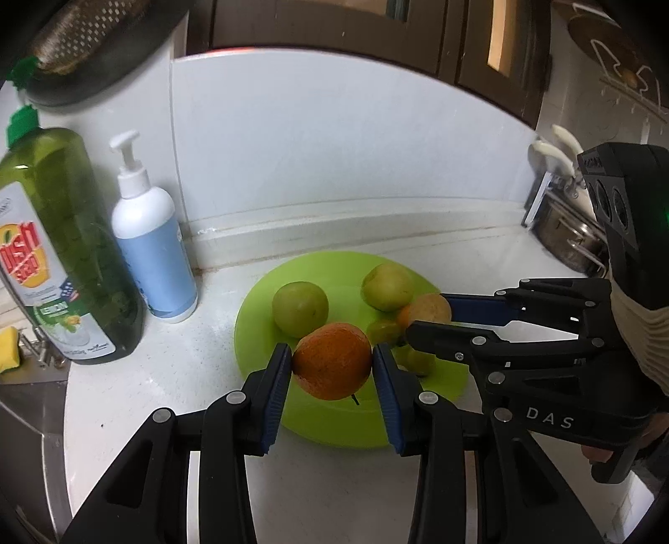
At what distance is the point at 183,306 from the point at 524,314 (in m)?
0.28

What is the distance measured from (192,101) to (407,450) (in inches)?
11.62

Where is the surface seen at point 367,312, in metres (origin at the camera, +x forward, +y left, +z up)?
(0.264, -0.038, -0.030)

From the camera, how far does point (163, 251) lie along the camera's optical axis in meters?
0.18

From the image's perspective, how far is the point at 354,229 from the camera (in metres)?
0.35

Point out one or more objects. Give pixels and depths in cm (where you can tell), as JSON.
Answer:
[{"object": "green dish soap bottle", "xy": [63, 251]}, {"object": "green plate", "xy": [268, 293]}, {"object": "metal pot", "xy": [573, 239]}, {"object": "white-blue pump bottle", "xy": [153, 247], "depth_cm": 16.9}]

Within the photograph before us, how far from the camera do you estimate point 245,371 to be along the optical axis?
0.612 feet

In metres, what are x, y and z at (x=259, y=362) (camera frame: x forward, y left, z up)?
(0.198, 0.059, -0.064)

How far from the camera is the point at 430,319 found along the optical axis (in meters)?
0.14

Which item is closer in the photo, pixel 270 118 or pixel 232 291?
pixel 270 118

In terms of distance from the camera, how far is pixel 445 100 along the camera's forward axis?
0.26 meters

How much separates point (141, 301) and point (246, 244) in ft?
0.48

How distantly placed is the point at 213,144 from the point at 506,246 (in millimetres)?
525

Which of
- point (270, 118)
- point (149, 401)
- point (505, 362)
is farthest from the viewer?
point (270, 118)

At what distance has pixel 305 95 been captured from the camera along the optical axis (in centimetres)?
21.4

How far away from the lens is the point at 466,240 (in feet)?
1.37

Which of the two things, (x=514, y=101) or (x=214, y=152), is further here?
(x=514, y=101)

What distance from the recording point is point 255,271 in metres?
0.30
